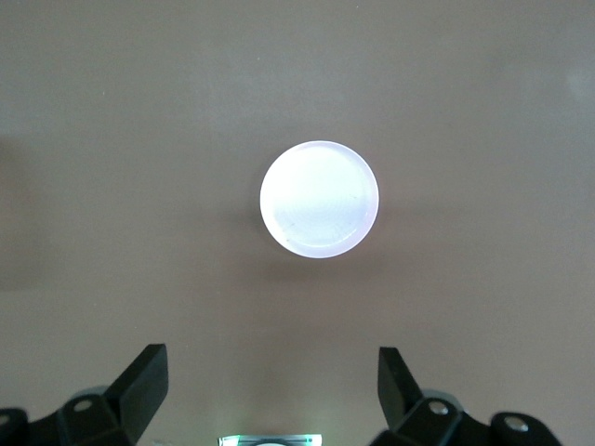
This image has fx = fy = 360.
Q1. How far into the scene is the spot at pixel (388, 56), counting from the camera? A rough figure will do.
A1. 0.53 m

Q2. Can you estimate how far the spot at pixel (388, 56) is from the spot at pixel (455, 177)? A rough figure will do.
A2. 0.21 m

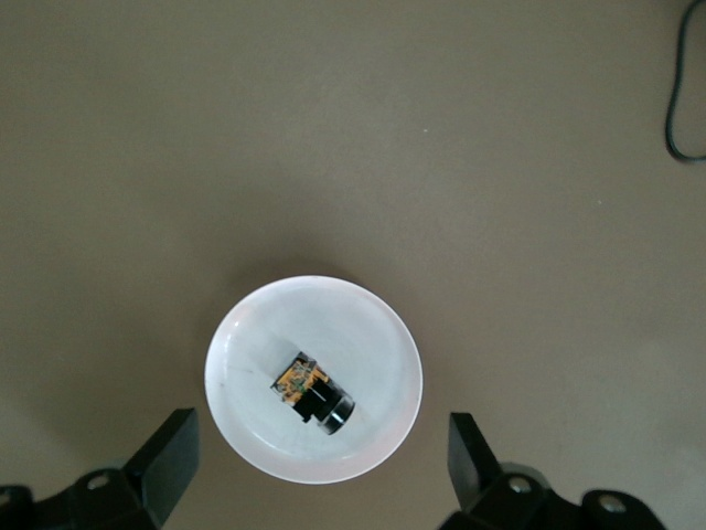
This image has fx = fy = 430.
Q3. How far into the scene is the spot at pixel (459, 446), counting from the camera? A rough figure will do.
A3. 0.13 m

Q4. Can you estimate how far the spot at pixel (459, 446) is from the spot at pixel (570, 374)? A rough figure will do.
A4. 0.29 m

